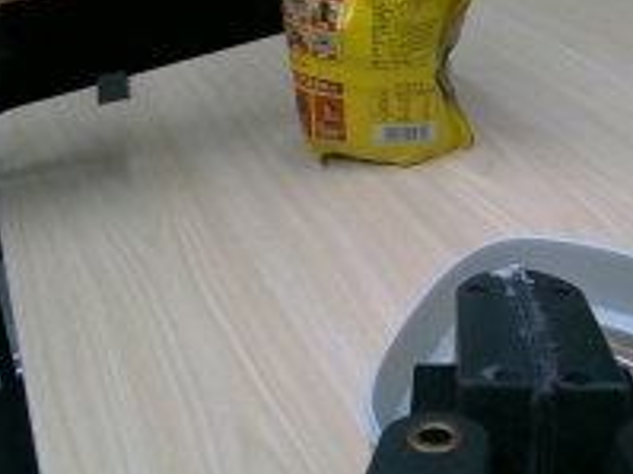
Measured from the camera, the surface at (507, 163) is 37.4 centimeters away.
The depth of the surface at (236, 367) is 29.1 centimeters.
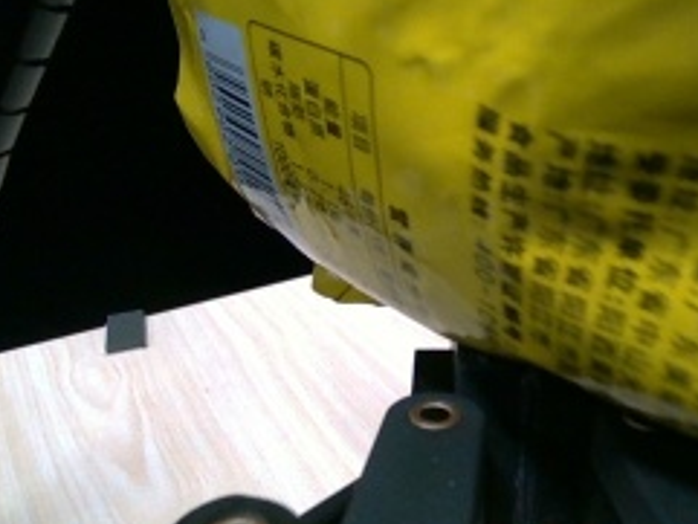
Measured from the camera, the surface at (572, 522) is 7.7 centimeters away.
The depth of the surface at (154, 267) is 81.1 centimeters.
